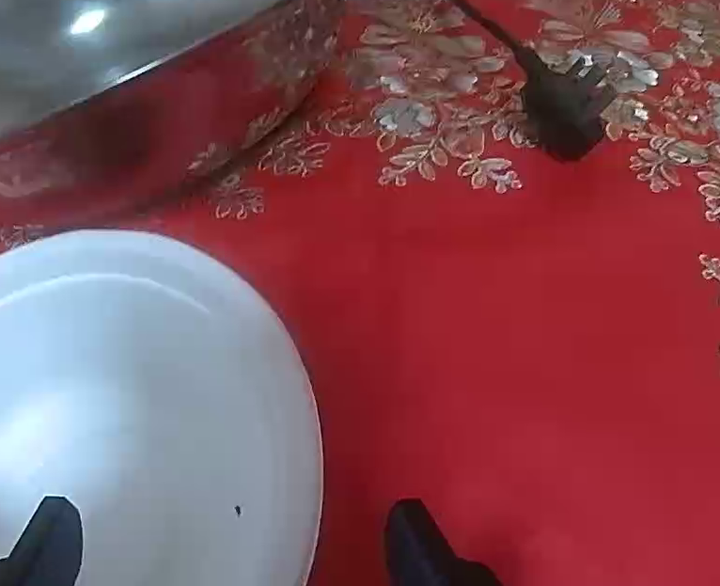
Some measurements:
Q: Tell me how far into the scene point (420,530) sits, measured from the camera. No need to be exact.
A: About 10 cm.
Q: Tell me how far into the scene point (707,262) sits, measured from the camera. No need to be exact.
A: About 19 cm.
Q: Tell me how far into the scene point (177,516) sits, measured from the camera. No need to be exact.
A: About 15 cm.
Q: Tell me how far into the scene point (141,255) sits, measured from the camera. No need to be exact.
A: About 15 cm.
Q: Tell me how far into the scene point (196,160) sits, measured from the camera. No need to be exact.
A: About 21 cm.
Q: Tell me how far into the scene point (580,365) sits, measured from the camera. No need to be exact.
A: About 17 cm.
